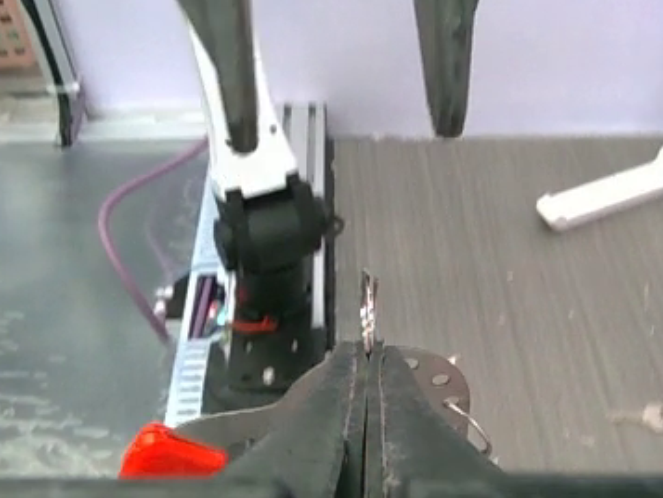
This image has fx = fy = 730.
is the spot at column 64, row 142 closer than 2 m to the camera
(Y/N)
Y

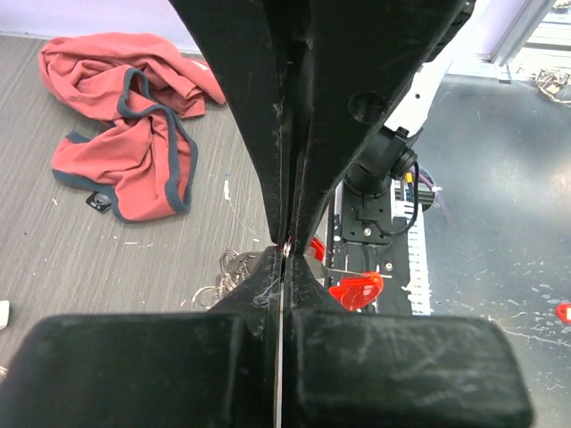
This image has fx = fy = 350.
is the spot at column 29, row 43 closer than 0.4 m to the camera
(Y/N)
N

